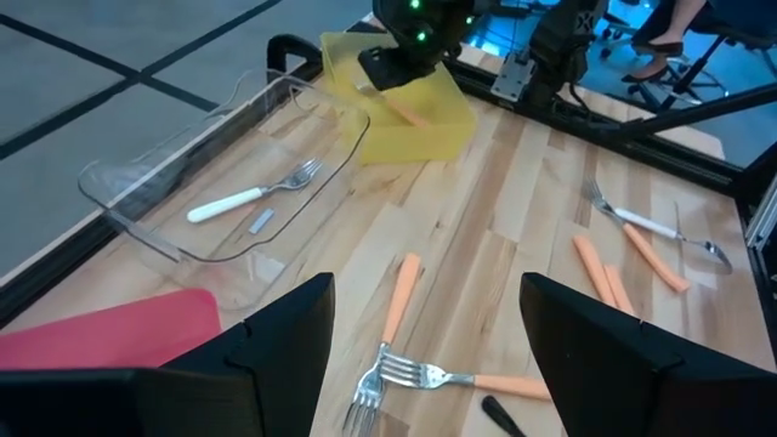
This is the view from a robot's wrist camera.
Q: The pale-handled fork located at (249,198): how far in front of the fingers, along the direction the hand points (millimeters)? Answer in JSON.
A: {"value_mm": 352}
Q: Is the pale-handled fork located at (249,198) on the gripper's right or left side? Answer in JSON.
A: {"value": "left"}
